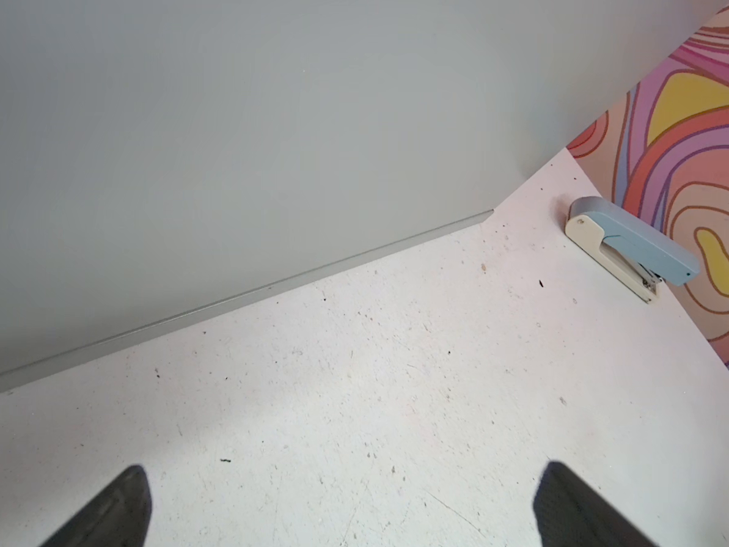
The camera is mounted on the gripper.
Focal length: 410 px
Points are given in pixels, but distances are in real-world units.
the spot at <125, 51>–the spot at <259, 373> distance	21.5 centimeters
excess range of the spot at <408, 439> relative to the spot at <125, 51>	21.3 centimeters
direct distance the spot at <423, 451>–the spot at <391, 395>	4.3 centimeters
nearer to lens (the spot at <391, 395> / the spot at <125, 94>)	the spot at <125, 94>
the spot at <585, 159> depth (from camera)	69.2 centimeters
measured depth of the spot at <423, 451>	30.7 centimeters
the spot at <259, 373> distance to camera	27.5 centimeters
range the spot at <408, 439> to the spot at <125, 94>	27.3 centimeters
